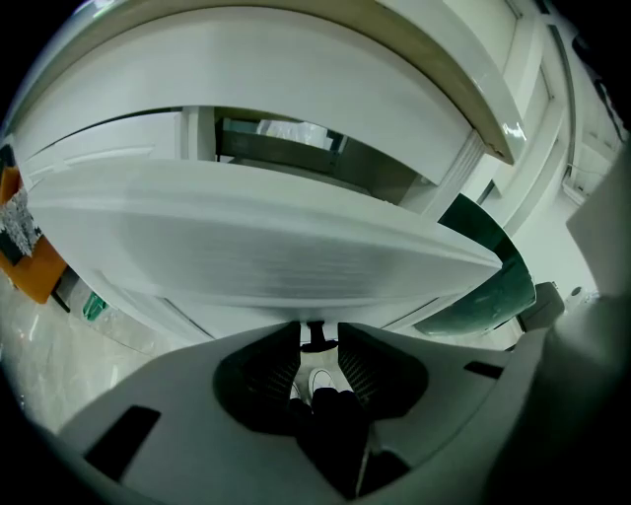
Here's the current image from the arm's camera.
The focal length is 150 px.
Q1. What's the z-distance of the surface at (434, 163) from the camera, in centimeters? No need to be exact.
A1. It's 13 cm away.

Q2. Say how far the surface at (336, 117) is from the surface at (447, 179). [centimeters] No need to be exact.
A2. Close to 16 cm.

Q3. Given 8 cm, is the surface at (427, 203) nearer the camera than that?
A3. no

